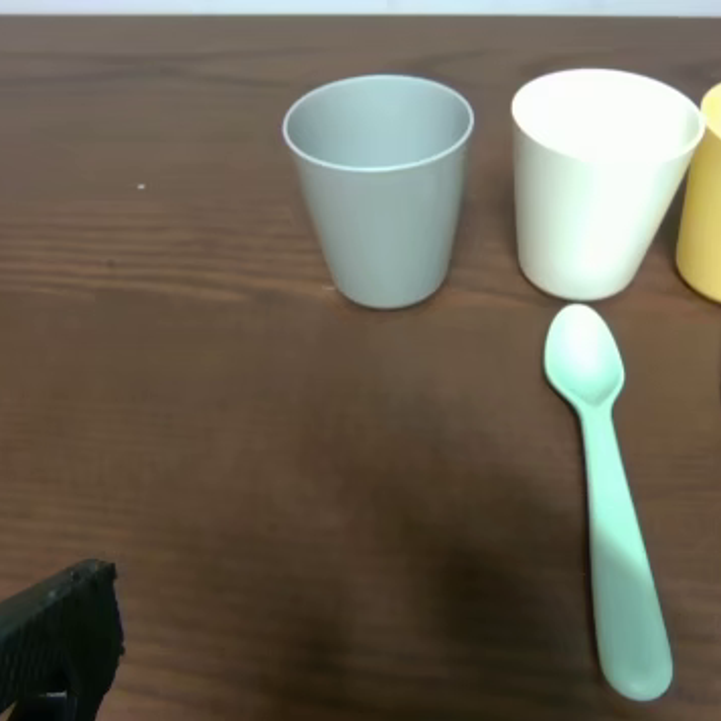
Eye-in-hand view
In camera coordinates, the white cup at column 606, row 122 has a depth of 304 mm.
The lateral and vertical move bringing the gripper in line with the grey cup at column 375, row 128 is 22 mm left and 37 mm up.
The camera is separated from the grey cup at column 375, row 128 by 301 mm.
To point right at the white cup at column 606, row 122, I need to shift 85 mm right and 40 mm up.
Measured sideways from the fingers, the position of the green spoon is 69 mm right.
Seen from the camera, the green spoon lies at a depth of 281 mm.
